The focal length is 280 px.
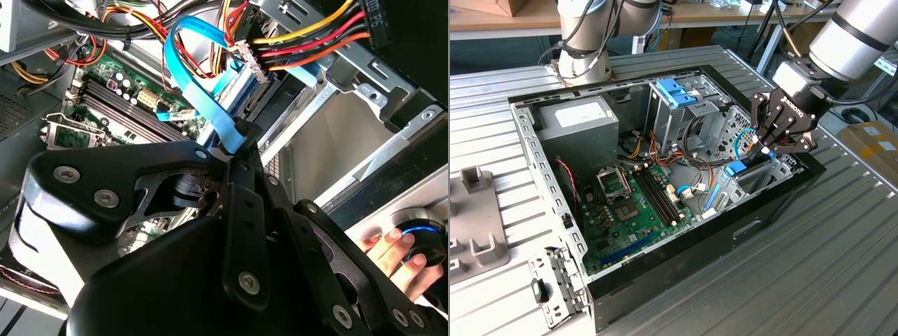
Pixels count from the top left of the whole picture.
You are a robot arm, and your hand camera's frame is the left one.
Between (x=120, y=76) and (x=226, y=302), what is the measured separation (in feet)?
0.945

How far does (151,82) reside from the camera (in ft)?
1.003

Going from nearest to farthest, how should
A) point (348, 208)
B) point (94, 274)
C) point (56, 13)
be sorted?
1. point (94, 274)
2. point (348, 208)
3. point (56, 13)

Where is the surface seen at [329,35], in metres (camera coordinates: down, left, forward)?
(-0.050, -0.041, 0.105)

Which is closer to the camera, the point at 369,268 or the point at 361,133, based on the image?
the point at 369,268

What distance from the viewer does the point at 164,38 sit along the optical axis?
220 millimetres

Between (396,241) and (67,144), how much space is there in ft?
1.469

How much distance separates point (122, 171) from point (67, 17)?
178mm

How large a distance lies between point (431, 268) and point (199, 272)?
415mm

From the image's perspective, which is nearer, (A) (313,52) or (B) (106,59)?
(A) (313,52)

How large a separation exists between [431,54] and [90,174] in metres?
0.132

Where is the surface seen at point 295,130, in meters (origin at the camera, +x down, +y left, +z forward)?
(-0.020, -0.041, 0.157)

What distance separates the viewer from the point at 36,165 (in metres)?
0.072

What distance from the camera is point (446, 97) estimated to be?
116mm

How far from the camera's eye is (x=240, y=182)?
0.114 m

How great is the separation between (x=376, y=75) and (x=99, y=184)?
120 mm

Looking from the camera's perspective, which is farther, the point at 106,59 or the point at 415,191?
the point at 415,191

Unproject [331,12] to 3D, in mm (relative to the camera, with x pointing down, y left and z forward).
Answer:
(-60, -42, 106)

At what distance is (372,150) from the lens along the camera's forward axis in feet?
0.530

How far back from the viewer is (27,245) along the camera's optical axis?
7.9 cm

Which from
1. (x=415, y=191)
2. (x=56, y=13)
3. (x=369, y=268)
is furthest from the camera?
(x=415, y=191)

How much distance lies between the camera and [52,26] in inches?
9.13

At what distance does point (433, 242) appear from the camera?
0.340 metres
